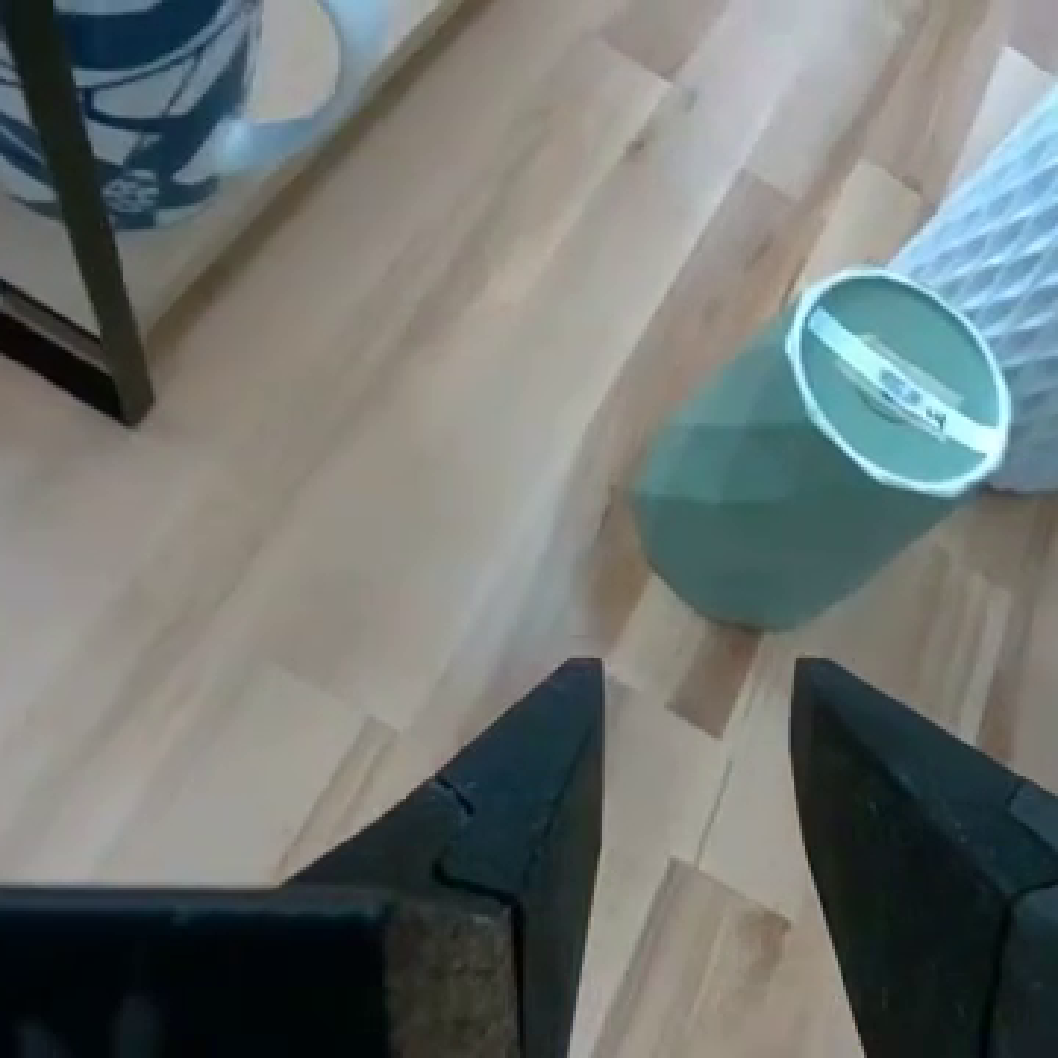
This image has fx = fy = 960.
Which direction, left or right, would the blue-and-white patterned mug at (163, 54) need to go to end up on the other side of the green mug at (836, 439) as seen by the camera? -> right
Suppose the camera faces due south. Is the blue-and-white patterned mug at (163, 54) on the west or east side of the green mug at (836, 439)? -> east
